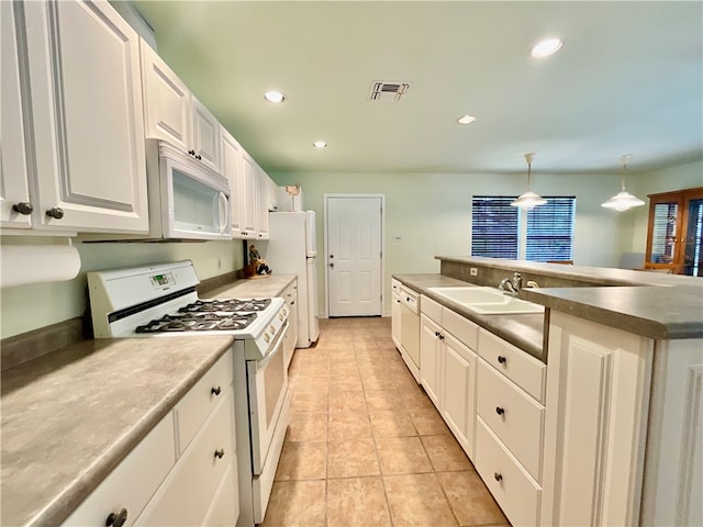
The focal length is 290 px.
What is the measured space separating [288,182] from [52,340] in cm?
400

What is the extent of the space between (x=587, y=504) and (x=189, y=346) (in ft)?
4.40

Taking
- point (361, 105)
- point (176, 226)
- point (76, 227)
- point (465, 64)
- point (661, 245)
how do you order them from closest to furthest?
point (76, 227) < point (176, 226) < point (465, 64) < point (361, 105) < point (661, 245)

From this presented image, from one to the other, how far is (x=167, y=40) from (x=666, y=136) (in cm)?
481

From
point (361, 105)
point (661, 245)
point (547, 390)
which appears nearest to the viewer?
point (547, 390)

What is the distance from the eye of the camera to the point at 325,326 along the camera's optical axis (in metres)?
4.43

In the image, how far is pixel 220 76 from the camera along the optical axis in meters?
1.96

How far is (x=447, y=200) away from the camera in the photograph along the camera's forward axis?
4.98m

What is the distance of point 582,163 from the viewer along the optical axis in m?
4.34

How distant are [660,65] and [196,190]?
117 inches

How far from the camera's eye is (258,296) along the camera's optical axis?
2.10 meters

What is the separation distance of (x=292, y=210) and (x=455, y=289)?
8.02 ft

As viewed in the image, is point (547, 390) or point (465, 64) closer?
point (547, 390)

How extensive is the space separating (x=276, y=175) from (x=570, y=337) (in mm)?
4562

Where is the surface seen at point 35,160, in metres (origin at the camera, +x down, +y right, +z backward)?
(-0.25, -0.77, -0.72)

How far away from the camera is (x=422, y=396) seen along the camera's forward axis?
7.86 feet

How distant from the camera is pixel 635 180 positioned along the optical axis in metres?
5.13

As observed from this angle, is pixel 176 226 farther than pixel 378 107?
No

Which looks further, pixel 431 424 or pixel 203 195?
pixel 431 424

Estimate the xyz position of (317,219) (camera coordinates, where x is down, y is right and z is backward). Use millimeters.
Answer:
(-727, -547, -4789)

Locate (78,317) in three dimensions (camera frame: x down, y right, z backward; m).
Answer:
(0.21, -1.07, -1.15)

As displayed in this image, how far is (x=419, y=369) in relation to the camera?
2465 mm

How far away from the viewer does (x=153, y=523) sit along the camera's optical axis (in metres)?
0.69
